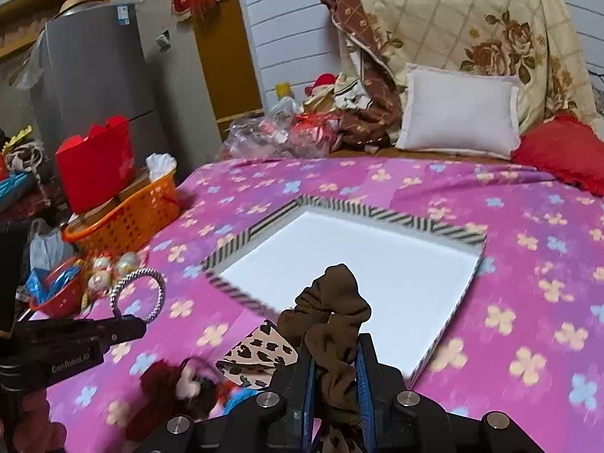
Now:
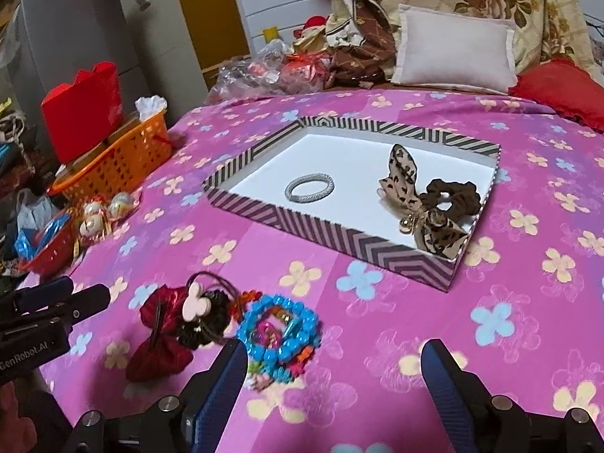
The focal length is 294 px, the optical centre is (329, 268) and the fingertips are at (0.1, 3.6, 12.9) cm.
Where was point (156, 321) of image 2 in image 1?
[154, 392]
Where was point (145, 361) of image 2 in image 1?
[143, 424]
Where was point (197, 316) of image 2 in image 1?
[188, 396]
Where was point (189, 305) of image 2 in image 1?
[182, 385]
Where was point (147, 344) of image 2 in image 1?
[146, 411]
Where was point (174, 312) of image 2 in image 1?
[169, 387]
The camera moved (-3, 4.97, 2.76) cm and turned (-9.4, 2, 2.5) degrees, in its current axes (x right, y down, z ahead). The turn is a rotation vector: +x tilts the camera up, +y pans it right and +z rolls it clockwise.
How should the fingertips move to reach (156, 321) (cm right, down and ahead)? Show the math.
Match in image 1: (154, 392)
Lens distortion: too large to triangulate
Depth by eye: about 23.1 cm
Right of the camera: about -15.8 cm
Down from the camera: about 4.8 cm
Offset = (right, down, depth) - fingertips = (-15.8, 4.8, 23.1) - (0.1, 3.6, 12.9) = (-15.9, 1.2, 10.2) cm
Between the fingers? no
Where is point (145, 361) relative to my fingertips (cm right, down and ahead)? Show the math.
Match in image 1: (143, 424)
Lens distortion: too large to triangulate
Depth by eye: about 20.7 cm
Right of the camera: about -15.9 cm
Down from the camera: about 8.0 cm
Offset = (right, down, depth) - fingertips = (-15.9, 8.0, 20.7) - (0.1, 3.6, 12.9) = (-16.0, 4.4, 7.8) cm
Between the fingers? no
